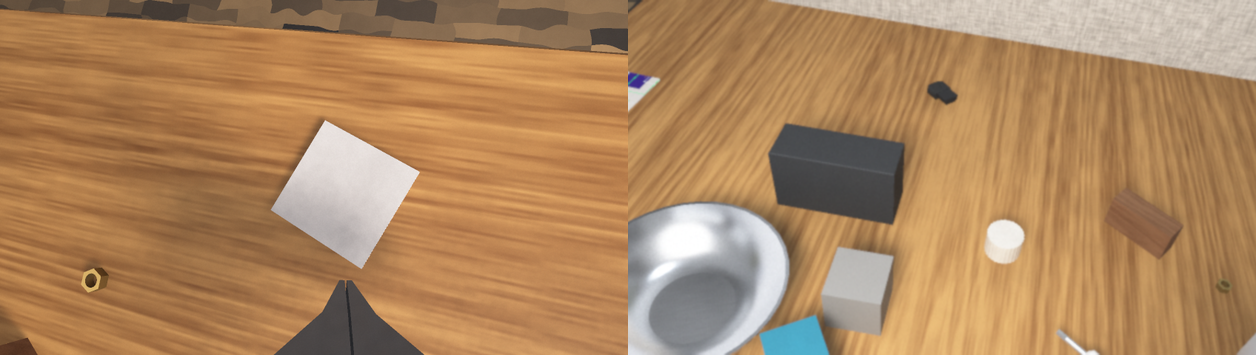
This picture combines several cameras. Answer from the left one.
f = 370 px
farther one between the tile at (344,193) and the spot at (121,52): The spot at (121,52)
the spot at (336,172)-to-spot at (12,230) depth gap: 5 cm
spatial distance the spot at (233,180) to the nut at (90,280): 11 cm
